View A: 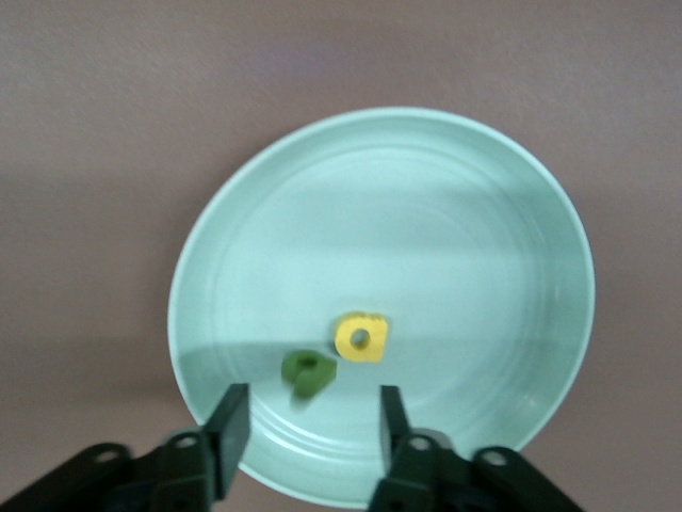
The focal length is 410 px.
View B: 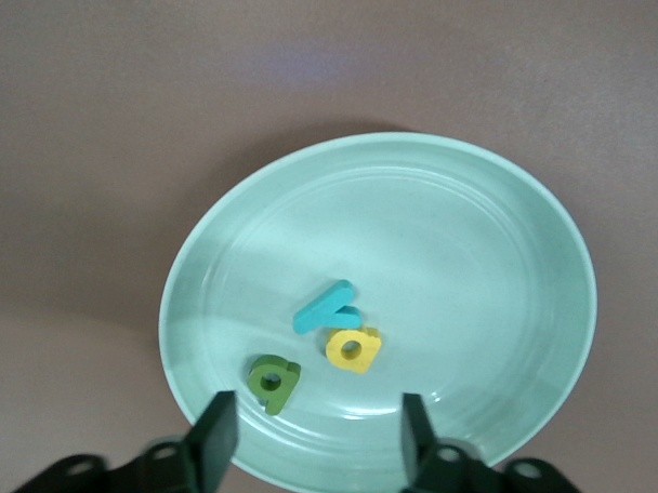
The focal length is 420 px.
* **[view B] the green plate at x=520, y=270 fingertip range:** 11.4 cm
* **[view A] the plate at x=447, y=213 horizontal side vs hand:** right
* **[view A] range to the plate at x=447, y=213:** 19.9 cm
